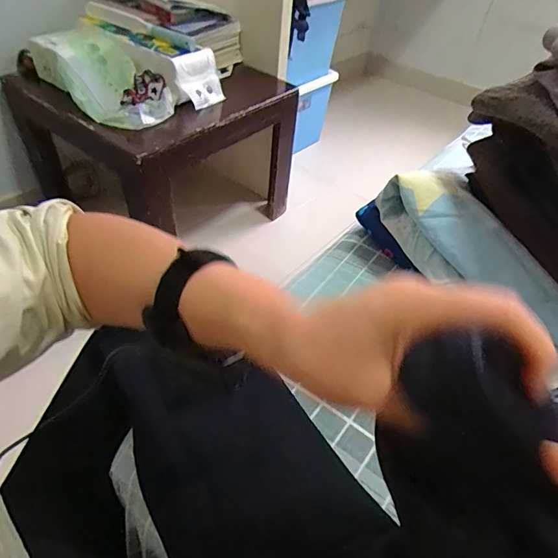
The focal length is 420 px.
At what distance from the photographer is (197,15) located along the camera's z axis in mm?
1125

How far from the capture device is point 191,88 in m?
1.017

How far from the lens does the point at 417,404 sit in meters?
0.216

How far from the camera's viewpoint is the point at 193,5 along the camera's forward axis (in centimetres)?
107.4

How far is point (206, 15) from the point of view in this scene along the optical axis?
1147mm

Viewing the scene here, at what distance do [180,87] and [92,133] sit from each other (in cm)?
23.0

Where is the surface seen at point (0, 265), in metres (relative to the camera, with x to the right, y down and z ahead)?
(-0.178, -0.009, 0.270)

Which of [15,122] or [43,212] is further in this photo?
[15,122]

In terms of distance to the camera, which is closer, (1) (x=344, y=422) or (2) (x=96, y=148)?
(1) (x=344, y=422)

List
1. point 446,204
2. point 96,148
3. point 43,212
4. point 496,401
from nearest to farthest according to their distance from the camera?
1. point 496,401
2. point 43,212
3. point 446,204
4. point 96,148

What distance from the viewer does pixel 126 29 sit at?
1.050 metres

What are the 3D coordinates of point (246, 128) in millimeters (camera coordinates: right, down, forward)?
(-80, -374, 1046)

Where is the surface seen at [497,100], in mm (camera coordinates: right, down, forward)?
(266, -216, 512)

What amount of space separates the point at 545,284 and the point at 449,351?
37.1cm

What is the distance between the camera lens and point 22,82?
1032mm

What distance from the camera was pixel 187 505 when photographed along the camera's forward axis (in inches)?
17.21

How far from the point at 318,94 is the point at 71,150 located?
93.8 cm

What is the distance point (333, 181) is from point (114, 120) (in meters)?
1.020

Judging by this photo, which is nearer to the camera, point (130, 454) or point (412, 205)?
point (130, 454)

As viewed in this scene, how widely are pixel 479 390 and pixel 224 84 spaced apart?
122.6cm

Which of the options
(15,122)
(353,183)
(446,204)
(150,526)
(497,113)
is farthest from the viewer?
(353,183)

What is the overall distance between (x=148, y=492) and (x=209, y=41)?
1.103m

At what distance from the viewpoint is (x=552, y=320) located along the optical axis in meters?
0.463
